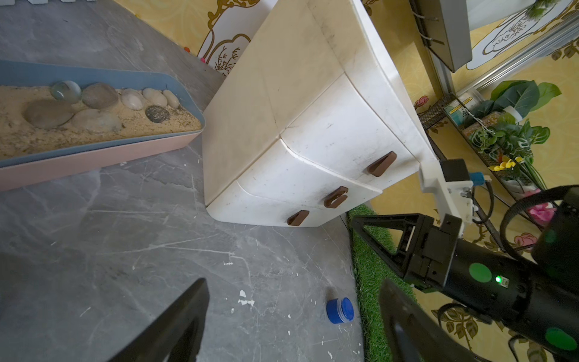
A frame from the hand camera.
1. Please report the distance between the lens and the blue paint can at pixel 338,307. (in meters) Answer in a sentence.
The depth of the blue paint can at pixel 338,307 is 0.330 meters.
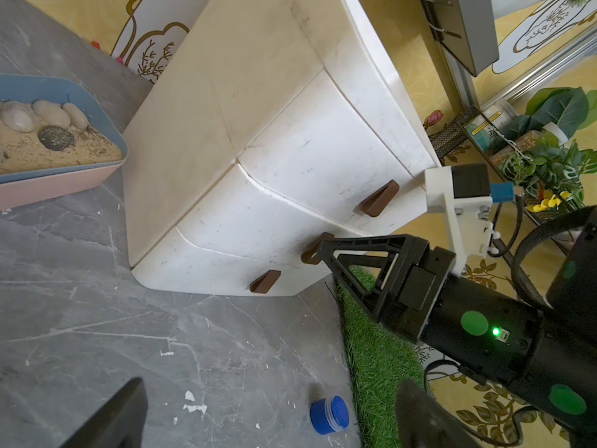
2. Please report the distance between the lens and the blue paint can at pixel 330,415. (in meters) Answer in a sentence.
The depth of the blue paint can at pixel 330,415 is 0.336 meters.
